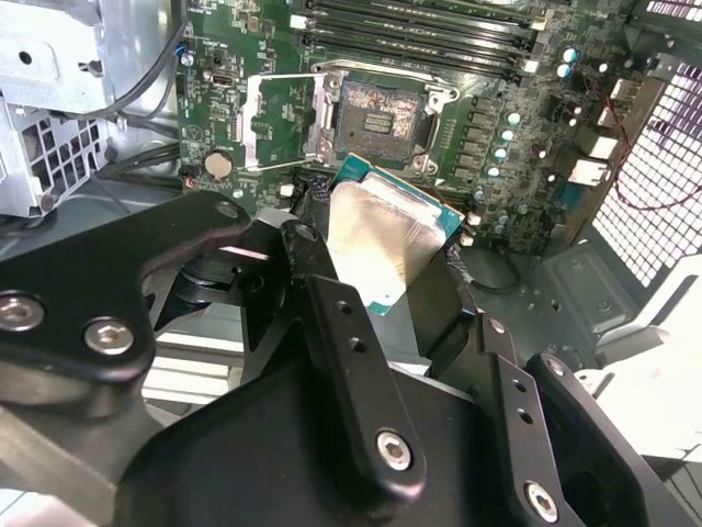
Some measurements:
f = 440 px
(1) How far back from the lens is the spot at x=584, y=348 (centimeters)? Just the number.
Solution: 26.1
(2) From the camera's viewpoint, is the spot at x=126, y=113 closer in than the spot at x=229, y=339? Answer yes or no.
Solution: no
(3) i need the depth for the spot at x=499, y=67
[centimeters] Just the number.
Solution: 28.6
(4) So which is further, the spot at x=51, y=224 or the spot at x=616, y=309?
Solution: spot at x=51, y=224
(5) Depth reading at the spot at x=21, y=265 (centimeters)? Just the number.
Solution: 6.7
(6) What is the true 3D distance from the spot at x=21, y=265 to the spot at x=51, y=224 (centimeters)? Just the number.
Solution: 28.7
